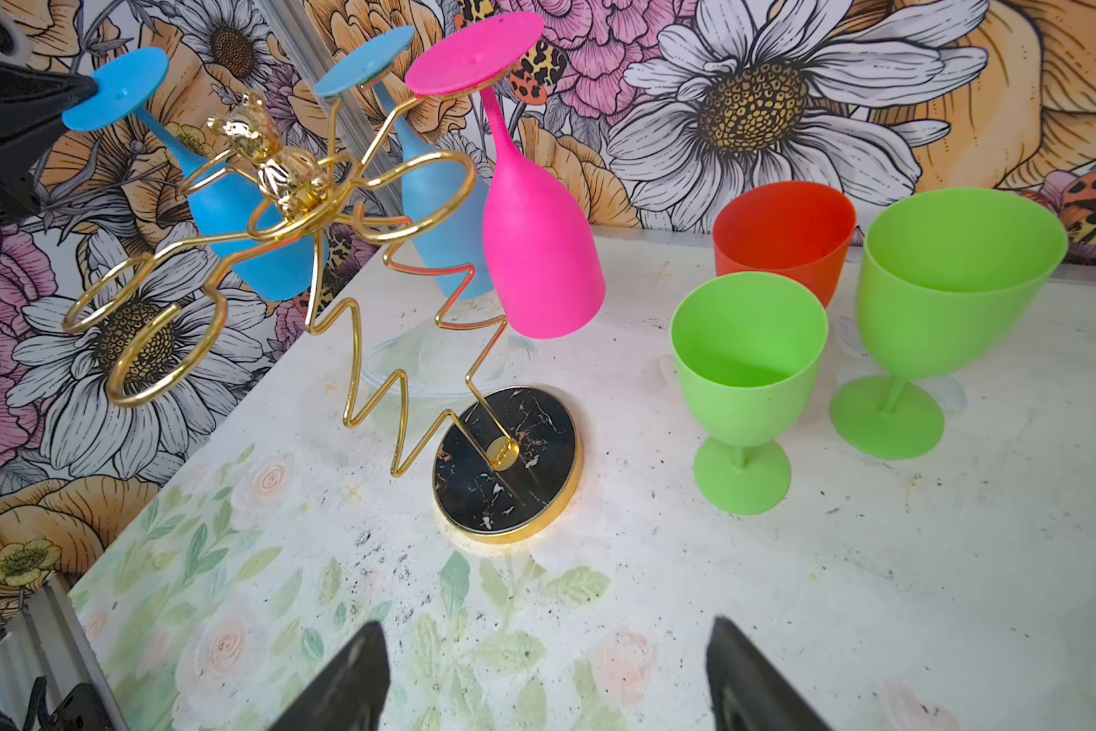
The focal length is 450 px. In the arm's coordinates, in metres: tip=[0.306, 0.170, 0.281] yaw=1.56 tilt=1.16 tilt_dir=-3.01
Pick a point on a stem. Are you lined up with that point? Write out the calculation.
Stem: pixel (894, 393)
Going straight down, the gripper lands at: (672, 728)
Offset right in the image ~ 0.205 m
Offset up in the image ~ 0.189 m
Image right, in the arm's axes = (cos(yaw), sin(yaw)) = (cos(1.56), sin(1.56)) = (0.011, 1.000)
Image up, in the arm's axes = (-sin(yaw), cos(yaw)) = (-1.000, 0.011)
Move = offset right * image right + offset up * image up = 0.205 * (0.011, 1.000) + 0.189 * (-1.000, 0.011) = (-0.187, 0.207) m
Goal = tip + move = (0.306, 0.170) + (-0.187, 0.207) = (0.119, 0.377) m
Distance to move = sqrt((-0.187)**2 + 0.207**2) = 0.279 m
Lined up (within 0.02 m)? 0.279 >= 0.02, so no
